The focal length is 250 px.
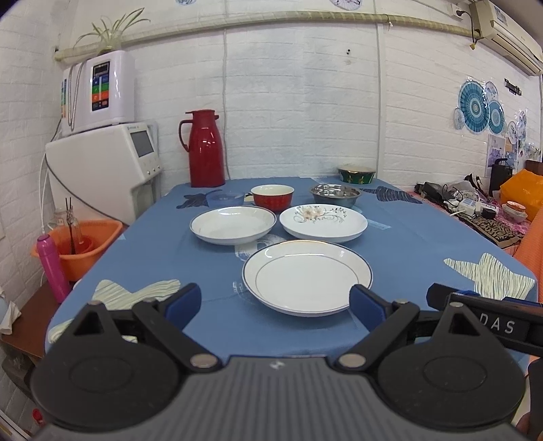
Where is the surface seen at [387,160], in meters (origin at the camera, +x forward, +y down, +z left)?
(1.104, -0.308, -0.507)

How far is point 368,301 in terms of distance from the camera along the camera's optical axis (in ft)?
0.377

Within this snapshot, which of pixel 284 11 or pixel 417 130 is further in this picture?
pixel 417 130

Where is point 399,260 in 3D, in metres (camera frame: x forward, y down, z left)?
(0.419, 0.062, -0.216)

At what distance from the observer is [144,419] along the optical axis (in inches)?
1.37

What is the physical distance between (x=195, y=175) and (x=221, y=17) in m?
0.693

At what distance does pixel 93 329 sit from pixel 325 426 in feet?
0.281

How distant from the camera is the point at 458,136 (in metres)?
1.092

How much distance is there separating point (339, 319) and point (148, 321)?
25.9 cm

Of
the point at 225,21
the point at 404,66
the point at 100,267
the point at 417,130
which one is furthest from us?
the point at 417,130

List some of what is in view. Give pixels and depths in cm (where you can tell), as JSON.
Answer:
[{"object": "small clear blue bowl", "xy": [225, 198]}, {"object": "tall red jug", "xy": [203, 149], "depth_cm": 88.1}, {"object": "plain plate", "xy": [307, 276], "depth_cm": 37.1}, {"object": "worktop", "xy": [135, 244], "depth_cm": 47.4}, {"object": "metal bowl", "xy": [334, 195]}, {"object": "red bowl", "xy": [272, 197], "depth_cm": 59.9}]

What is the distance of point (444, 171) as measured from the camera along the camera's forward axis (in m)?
1.160

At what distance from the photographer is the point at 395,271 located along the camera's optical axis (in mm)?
384

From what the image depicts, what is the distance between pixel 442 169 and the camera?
115.4 cm

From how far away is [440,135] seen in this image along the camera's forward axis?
1.082 m

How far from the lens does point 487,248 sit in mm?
435

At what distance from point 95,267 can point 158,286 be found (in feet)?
0.559

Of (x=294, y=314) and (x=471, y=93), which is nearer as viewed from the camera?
(x=294, y=314)
